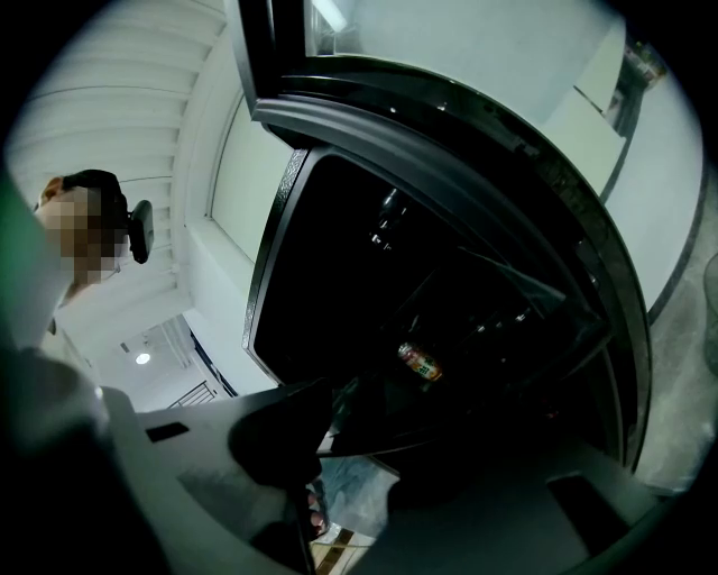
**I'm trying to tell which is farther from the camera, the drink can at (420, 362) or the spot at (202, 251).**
The spot at (202, 251), it's more distant.

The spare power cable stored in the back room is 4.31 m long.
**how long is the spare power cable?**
The spare power cable is 4.31 m long.

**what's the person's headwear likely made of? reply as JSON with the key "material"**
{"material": "fabric"}

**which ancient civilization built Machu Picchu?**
the Inca

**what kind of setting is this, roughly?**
indoor room with white walls

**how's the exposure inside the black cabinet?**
very dark, mostly underexposed

